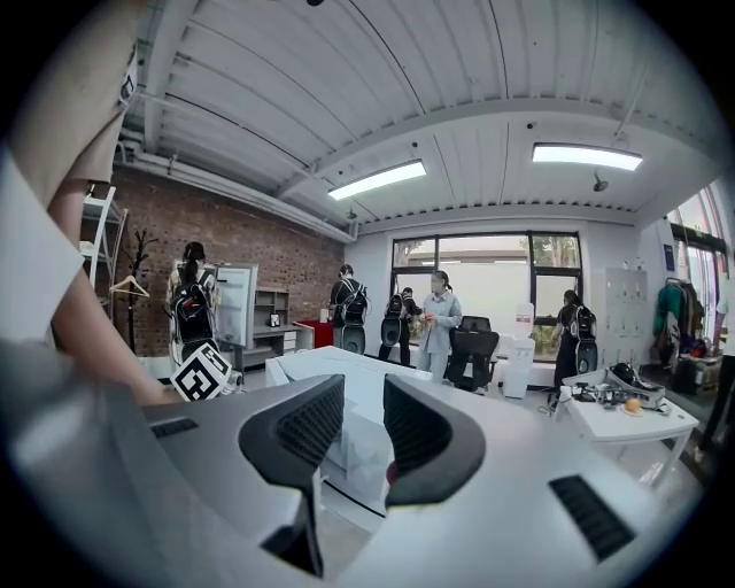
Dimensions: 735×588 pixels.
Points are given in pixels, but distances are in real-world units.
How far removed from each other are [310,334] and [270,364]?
2389 millimetres

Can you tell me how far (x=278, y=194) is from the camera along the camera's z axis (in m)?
2.341

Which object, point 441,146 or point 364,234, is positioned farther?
point 364,234

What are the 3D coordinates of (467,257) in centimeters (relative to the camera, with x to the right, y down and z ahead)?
(184.6, -61.5, 297.3)

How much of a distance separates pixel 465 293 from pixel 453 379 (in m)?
1.746

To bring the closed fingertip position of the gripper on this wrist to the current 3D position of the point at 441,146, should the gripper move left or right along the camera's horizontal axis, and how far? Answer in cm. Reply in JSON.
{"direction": "right", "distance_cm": 78.5}

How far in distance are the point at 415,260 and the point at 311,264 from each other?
2105 mm

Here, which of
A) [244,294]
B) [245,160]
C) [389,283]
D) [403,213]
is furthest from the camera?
[389,283]

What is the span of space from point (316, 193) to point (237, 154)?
53.24 inches

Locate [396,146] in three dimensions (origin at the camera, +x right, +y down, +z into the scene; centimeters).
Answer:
(30.0, -158.3, 157.3)

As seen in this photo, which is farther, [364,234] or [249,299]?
[364,234]

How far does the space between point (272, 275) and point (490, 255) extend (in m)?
3.827

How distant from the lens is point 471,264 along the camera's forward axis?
2.927 m

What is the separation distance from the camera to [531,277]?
2.329 meters

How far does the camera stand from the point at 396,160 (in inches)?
70.87

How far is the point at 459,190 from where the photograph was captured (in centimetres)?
219.7

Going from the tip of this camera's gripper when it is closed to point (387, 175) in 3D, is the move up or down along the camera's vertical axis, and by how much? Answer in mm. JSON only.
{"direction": "up", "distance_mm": 1245}

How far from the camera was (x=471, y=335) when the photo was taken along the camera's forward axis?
1651 millimetres

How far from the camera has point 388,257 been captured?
3.622 metres

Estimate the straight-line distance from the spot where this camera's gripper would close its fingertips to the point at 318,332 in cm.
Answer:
298.5

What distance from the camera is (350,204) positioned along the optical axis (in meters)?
3.007

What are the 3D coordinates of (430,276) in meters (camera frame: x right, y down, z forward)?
(1.202, -0.286, 3.326)

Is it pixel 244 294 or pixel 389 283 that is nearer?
pixel 244 294

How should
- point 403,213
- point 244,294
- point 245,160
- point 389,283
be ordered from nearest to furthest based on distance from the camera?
1. point 244,294
2. point 245,160
3. point 403,213
4. point 389,283

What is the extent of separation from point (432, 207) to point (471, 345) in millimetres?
2376

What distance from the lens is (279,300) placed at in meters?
2.741

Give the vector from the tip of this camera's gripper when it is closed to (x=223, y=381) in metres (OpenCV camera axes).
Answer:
(-0.194, 0.073, 0.075)
